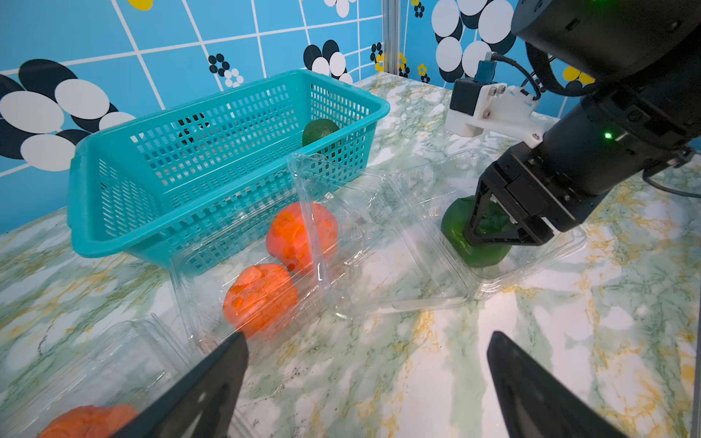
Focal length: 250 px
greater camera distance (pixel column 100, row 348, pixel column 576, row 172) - pixel column 100, row 348
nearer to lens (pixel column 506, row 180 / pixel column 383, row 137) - pixel column 506, row 180
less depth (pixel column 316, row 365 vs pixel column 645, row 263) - pixel column 316, row 365
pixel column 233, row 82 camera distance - 20.8 inches
